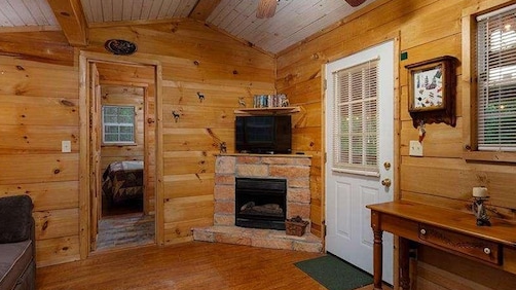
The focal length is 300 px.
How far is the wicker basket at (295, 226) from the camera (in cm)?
358.8
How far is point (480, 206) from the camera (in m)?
1.730
